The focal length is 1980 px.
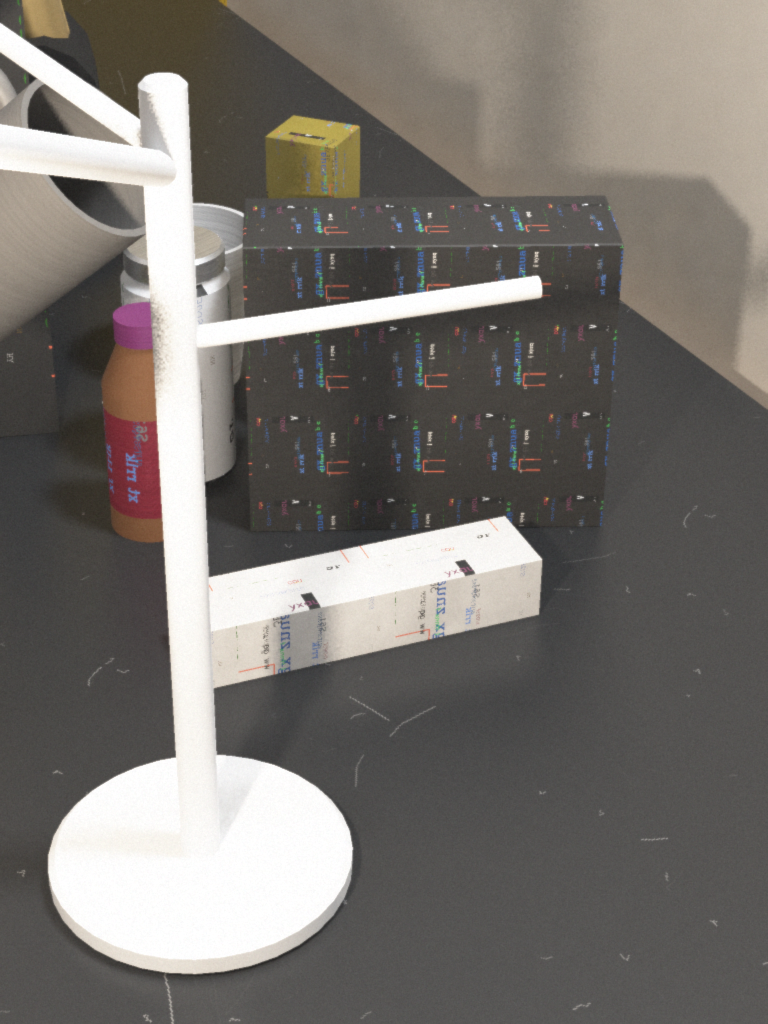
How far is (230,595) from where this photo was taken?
98.1cm

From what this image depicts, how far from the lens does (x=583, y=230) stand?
3.382 ft

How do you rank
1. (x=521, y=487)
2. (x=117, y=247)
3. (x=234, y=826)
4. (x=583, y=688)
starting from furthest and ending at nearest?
(x=521, y=487) > (x=583, y=688) > (x=234, y=826) > (x=117, y=247)

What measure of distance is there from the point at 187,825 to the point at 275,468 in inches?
11.22

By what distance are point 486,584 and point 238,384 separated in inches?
11.91

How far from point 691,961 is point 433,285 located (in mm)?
380

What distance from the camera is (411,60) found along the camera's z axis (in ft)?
5.459

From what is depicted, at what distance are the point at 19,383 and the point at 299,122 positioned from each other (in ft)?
0.748

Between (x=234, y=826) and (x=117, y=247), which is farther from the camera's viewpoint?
(x=234, y=826)

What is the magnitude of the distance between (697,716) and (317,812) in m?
0.203

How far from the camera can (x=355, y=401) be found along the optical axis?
1.058 meters

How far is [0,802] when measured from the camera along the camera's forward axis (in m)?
0.900

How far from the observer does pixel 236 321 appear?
2.392 feet

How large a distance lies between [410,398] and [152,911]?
34.6 centimetres

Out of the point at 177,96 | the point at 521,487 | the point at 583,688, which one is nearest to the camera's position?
the point at 177,96

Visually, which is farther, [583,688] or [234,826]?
[583,688]

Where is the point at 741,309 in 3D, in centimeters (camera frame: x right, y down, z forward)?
(23.5, -13.3, 130.2)

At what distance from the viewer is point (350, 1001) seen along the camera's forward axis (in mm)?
797

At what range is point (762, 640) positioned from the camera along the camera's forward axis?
3.328ft

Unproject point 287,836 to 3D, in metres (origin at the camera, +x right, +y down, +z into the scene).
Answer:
(-0.042, 0.141, 0.861)

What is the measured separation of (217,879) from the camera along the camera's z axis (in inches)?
32.95

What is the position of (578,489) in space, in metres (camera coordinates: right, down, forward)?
(0.107, -0.012, 1.093)
